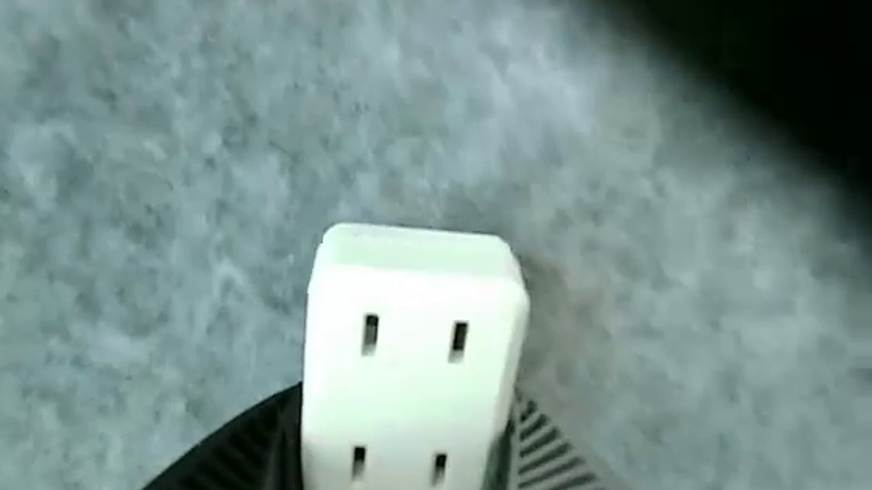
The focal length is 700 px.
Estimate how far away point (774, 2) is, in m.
0.099
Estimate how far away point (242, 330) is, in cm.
12.2
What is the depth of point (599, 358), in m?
0.127
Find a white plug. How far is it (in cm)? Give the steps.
Pixel: (415, 309)
Endpoints: (302, 385), (509, 403)
Size in pixels = sqrt((509 - 302)**2 + (403 - 385)**2) = 208 px
Physical size ~ 3.2 cm
Depth = focal length * physical size / size in pixels = 700 * 3.2 / 208 = 10.8 cm
